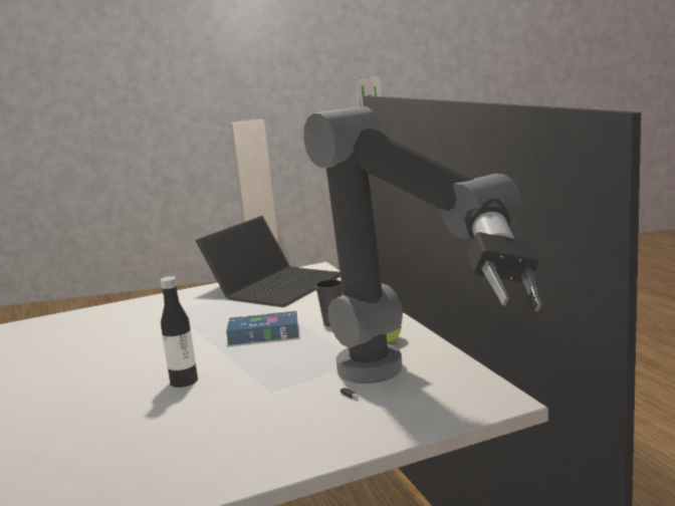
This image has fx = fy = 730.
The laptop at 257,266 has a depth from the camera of 2.21 m.
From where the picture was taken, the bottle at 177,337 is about 1.52 m away.
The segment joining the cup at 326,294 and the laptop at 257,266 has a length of 0.49 m.
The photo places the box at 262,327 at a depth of 1.75 m.
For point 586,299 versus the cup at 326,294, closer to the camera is point 586,299.
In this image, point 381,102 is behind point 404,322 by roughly 0.39 m.
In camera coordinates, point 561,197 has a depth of 1.45 m.
